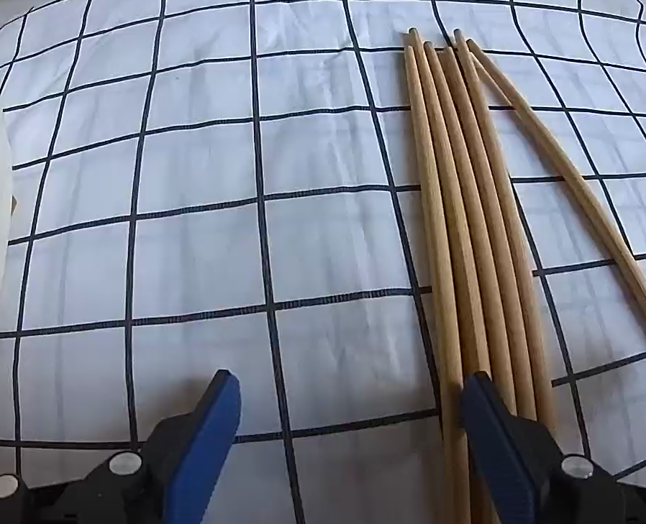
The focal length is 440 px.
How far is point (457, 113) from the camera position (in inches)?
6.60

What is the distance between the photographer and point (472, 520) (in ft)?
0.346

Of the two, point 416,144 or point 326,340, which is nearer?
point 326,340

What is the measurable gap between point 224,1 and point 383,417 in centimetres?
20.0

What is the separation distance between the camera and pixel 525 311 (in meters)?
0.131

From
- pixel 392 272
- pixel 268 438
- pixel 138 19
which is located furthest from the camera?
pixel 138 19

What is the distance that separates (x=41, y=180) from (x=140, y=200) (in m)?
0.053

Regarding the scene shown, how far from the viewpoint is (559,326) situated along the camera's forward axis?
0.132 meters

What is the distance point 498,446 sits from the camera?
0.085 metres

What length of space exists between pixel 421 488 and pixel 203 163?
13.1 centimetres

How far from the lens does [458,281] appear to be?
0.446 feet

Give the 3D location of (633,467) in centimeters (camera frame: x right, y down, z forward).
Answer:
(10.5, 7.1, 11.1)

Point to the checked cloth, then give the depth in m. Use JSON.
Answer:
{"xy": [209, 231], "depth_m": 0.144}

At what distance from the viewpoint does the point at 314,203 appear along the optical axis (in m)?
0.149

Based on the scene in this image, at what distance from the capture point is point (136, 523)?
0.208 ft

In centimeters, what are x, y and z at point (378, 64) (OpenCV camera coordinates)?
(2.4, -8.7, 18.0)

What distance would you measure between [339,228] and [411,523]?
0.095 metres
